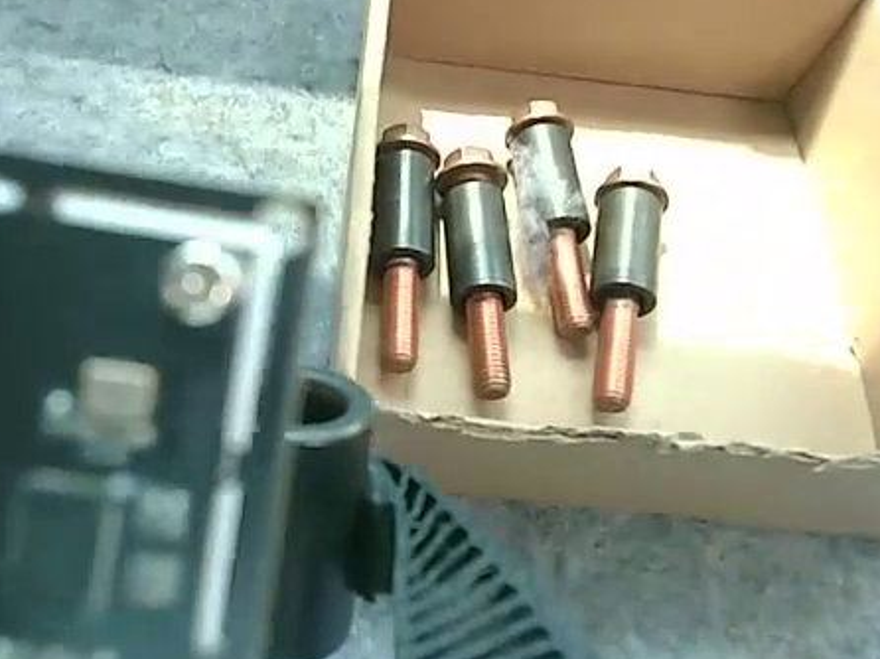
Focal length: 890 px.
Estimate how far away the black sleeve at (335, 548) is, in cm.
11.5
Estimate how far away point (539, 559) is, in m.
0.213
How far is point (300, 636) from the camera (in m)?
0.112
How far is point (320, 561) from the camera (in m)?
0.110
